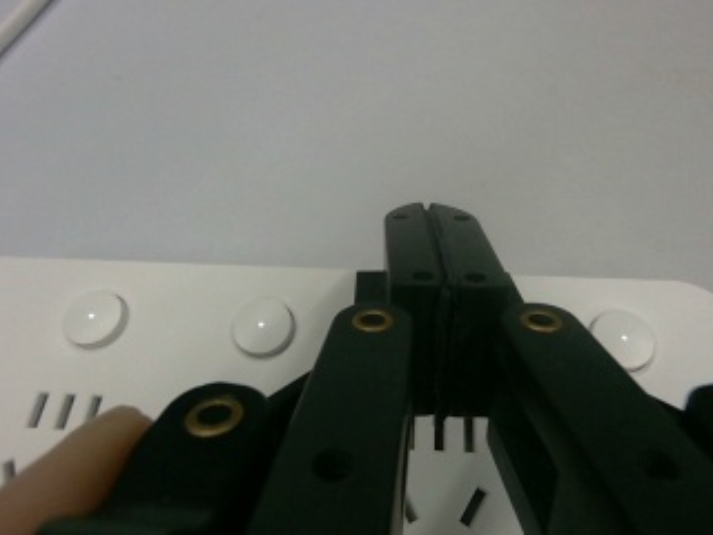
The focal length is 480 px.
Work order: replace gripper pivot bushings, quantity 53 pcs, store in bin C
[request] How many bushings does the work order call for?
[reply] 53 pcs
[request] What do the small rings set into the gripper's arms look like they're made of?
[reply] They look like brass or a similar gold-coloured metal.
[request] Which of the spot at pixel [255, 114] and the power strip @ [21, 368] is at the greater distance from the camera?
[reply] spot at pixel [255, 114]
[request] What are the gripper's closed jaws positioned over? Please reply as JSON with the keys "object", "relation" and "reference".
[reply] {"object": "gripper jaws", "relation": "over", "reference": "white panel with slots"}
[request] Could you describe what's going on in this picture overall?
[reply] A dark gripper with its jaws closed reaches over a white power strip that has slotted outlets and a row of round, glossy buttons. The strip lies on a plain, pale surface, with a bit of white cable in the top left corner. Something skin-coloured, like a fingertip, shows at the lower left.
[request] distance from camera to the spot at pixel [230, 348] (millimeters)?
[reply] 142
